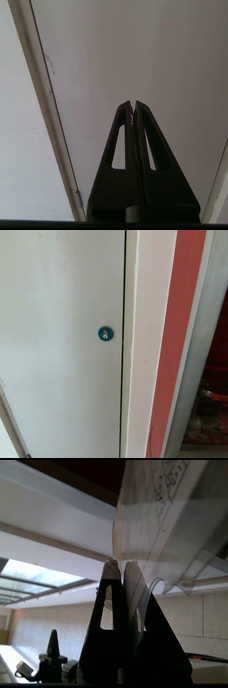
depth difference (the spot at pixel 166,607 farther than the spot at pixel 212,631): 38 cm
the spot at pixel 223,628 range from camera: 132 cm
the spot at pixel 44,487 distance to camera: 23 cm
